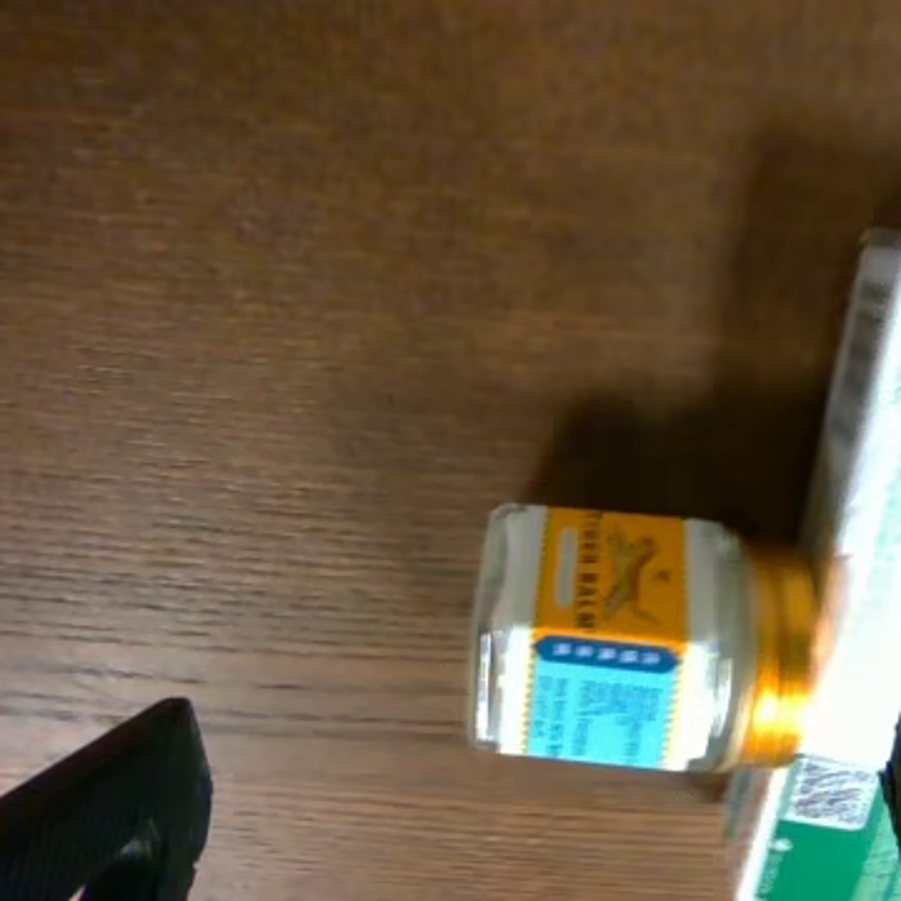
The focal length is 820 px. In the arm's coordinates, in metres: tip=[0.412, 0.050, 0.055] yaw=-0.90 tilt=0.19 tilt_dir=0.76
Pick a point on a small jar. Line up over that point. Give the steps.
Small jar: at (644, 616)
Spot straight below the gripper: (553, 618)
Offset right in the image ≈ 0.014 m
Offset up in the image ≈ -0.001 m
Image right, in the arm's axes = (cos(yaw), sin(yaw)) = (cos(-0.90), sin(-0.90)) = (0.622, -0.783)
Image up, in the arm's axes = (-sin(yaw), cos(yaw)) = (0.783, 0.622)
Move = offset right × image right + offset up × image up = 0.014 × (0.622, -0.783) + (-0.001) × (0.783, 0.622) = (0.008, -0.012) m
New position = tip + move = (0.412, 0.050) + (0.008, -0.012) = (0.420, 0.038) m
Length of the move = √(0.008² + (-0.012)²) = 0.014 m
Already lined up (within 0.02 m)? 0.014 < 0.02, so yes
